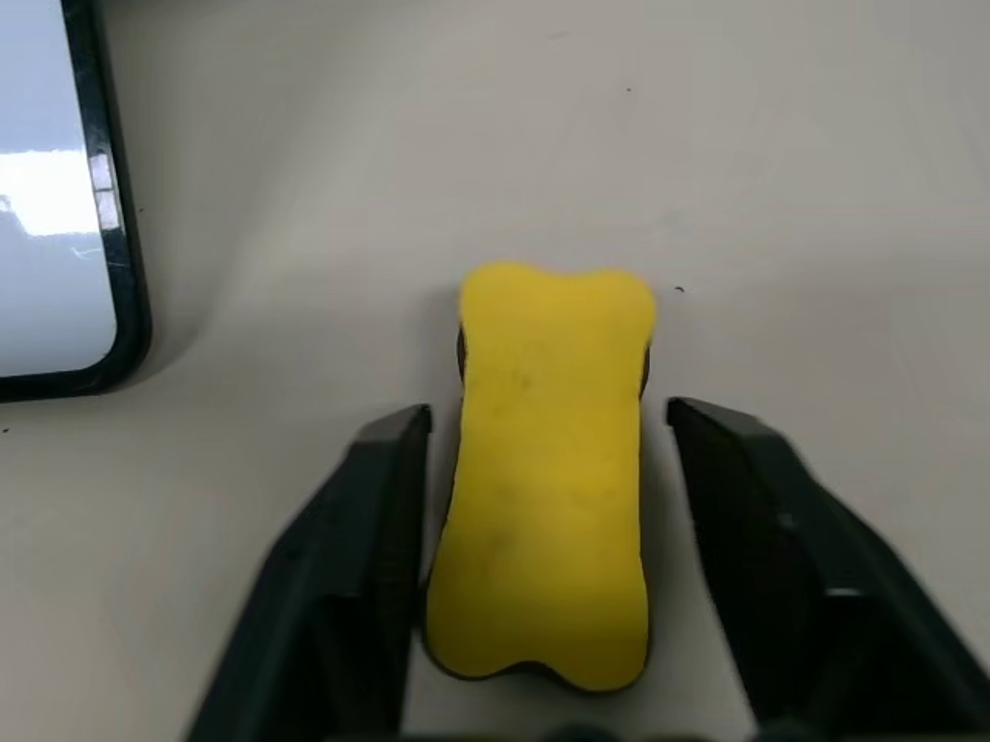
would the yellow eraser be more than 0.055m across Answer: nope
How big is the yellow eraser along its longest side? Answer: 0.060m
